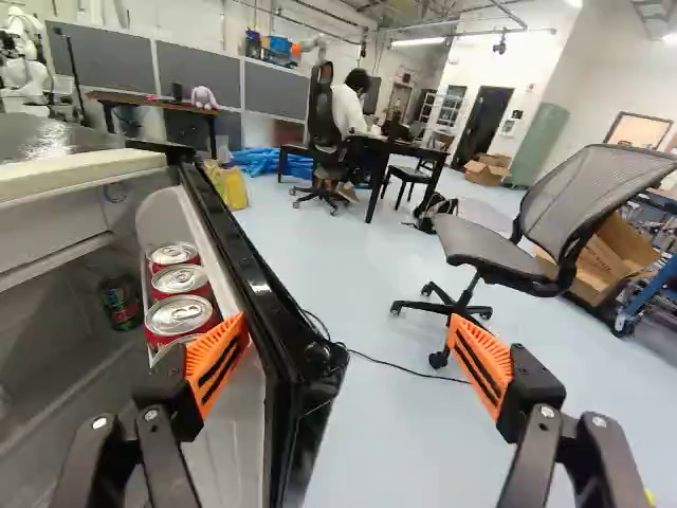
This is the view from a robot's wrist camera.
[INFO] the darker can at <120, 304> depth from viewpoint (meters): 0.5
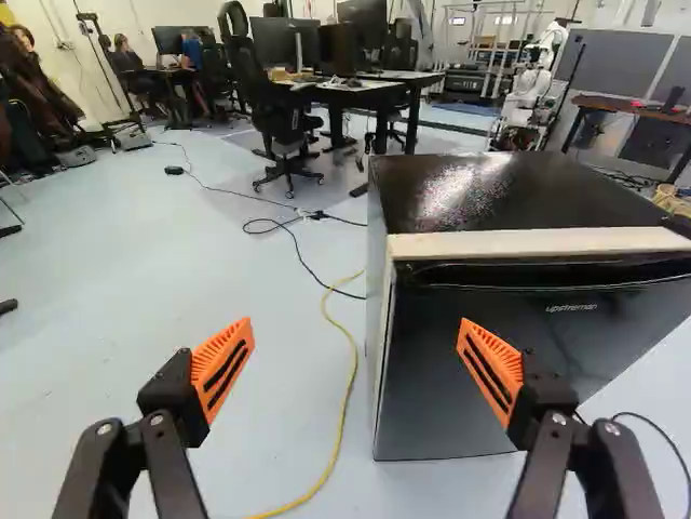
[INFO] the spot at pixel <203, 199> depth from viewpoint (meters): 2.2
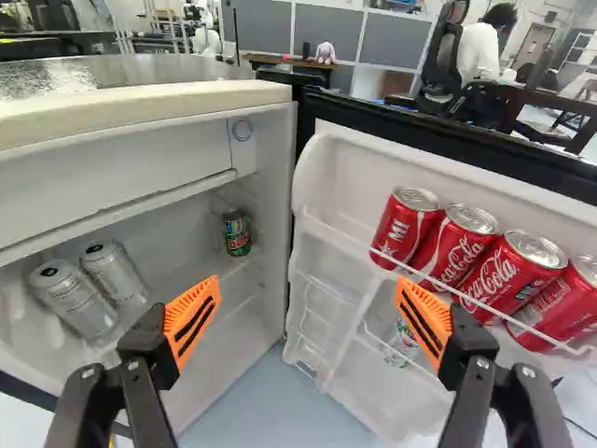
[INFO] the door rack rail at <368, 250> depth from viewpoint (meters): 0.3
